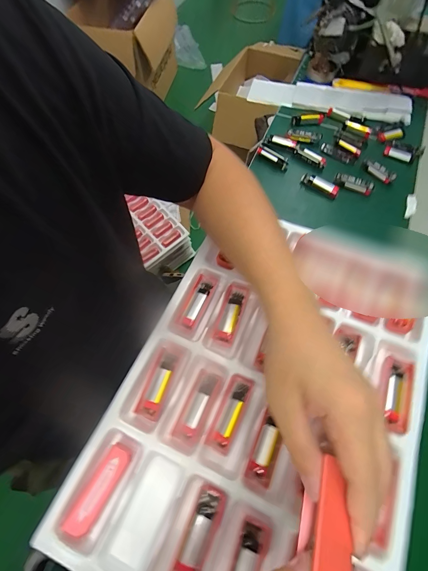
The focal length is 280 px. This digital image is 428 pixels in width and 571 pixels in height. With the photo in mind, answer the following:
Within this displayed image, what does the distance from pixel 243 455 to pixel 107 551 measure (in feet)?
0.505

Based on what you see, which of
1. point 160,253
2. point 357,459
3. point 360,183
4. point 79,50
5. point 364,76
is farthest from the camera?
point 160,253

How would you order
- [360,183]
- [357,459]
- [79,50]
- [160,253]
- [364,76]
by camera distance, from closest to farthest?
1. [357,459]
2. [79,50]
3. [360,183]
4. [364,76]
5. [160,253]

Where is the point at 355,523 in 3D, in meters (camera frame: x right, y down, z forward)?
(0.084, 0.141, 0.168)

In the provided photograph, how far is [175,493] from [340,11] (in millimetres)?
862

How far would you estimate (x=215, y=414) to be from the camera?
1.039 ft

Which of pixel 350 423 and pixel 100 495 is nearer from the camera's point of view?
pixel 350 423

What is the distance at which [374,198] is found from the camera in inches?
19.83

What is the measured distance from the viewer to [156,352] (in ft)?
1.132

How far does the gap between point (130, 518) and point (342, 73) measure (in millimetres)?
915

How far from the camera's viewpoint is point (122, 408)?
0.320 m

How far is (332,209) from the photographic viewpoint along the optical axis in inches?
20.24

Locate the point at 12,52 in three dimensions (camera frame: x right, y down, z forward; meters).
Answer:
(-0.122, -0.141, 0.171)

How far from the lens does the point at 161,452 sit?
11.82 inches

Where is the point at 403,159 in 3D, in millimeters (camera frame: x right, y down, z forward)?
(367, -244, 544)

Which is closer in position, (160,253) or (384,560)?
(384,560)

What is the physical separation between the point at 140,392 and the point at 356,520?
235 mm

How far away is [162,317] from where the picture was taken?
1.200 feet

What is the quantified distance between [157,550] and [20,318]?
0.829ft

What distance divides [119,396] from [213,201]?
250mm

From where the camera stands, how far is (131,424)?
312 mm

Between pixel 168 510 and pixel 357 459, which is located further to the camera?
pixel 168 510

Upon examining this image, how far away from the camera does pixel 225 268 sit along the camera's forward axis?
0.395m
